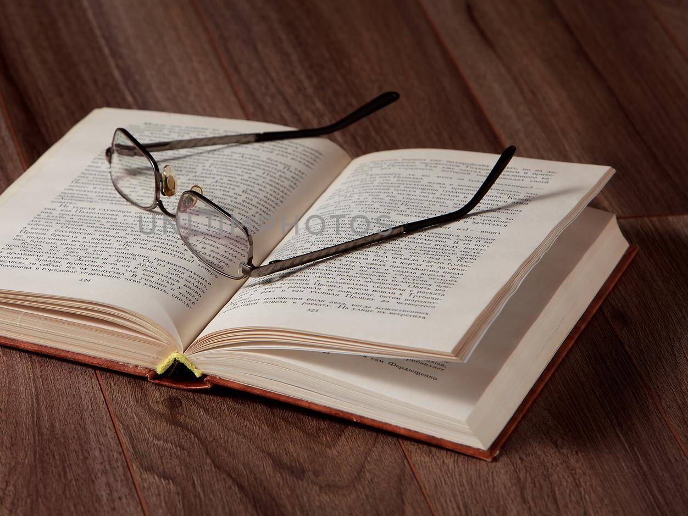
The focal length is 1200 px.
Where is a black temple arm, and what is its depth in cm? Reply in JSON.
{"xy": [276, 134], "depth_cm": 57.7}
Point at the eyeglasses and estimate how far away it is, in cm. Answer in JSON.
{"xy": [217, 221], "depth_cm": 51.3}
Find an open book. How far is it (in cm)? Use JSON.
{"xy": [304, 320], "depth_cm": 45.8}
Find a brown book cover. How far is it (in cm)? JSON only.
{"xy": [284, 398], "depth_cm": 46.8}
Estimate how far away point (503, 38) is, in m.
0.711
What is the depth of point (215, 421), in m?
0.469
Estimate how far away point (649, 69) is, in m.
0.684
